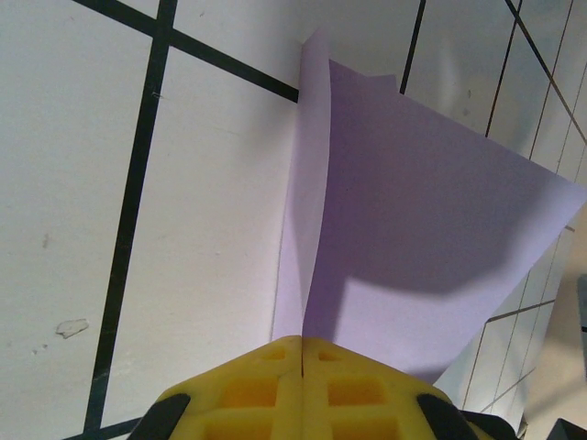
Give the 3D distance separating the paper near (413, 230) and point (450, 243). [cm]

About 3.9 centimetres.

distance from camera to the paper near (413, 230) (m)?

I'd estimate 0.173 metres.

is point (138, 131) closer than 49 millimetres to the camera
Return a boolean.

False

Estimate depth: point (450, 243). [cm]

19.9 centimetres.

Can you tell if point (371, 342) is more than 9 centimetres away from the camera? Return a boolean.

True

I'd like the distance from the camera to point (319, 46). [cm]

Roughly 10.9 centimetres.

